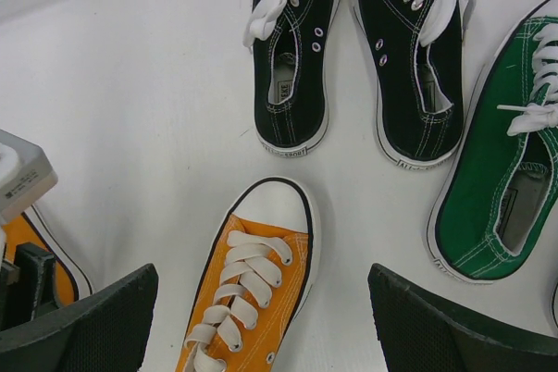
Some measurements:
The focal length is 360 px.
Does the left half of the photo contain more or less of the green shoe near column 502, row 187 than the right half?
less
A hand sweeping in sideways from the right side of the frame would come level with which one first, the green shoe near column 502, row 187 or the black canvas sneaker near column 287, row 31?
the green shoe
